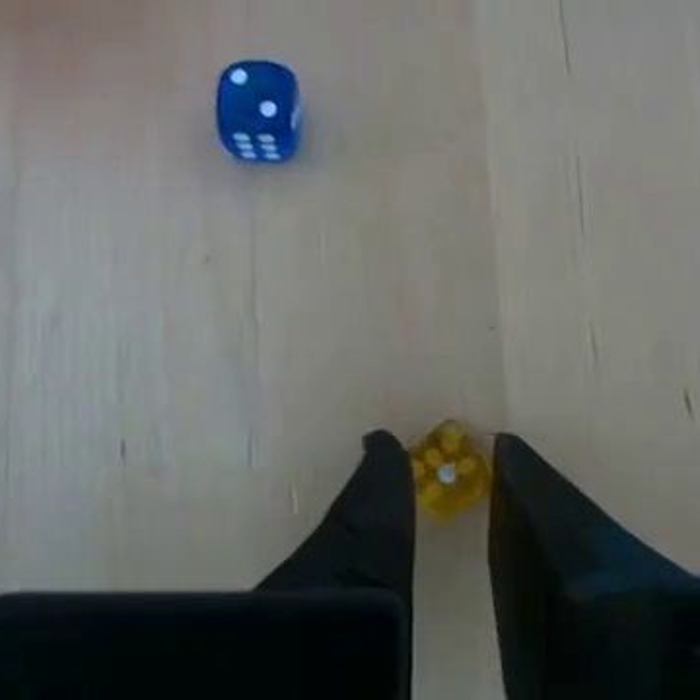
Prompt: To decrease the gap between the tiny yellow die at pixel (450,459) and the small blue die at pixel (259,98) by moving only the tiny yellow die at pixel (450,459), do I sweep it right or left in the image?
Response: left

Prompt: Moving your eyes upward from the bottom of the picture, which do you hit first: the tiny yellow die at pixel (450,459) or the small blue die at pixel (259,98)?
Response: the tiny yellow die

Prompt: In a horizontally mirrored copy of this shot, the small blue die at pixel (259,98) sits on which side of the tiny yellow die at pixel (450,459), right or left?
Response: right

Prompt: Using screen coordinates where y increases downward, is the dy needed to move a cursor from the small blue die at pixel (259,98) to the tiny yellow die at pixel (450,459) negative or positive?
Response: positive

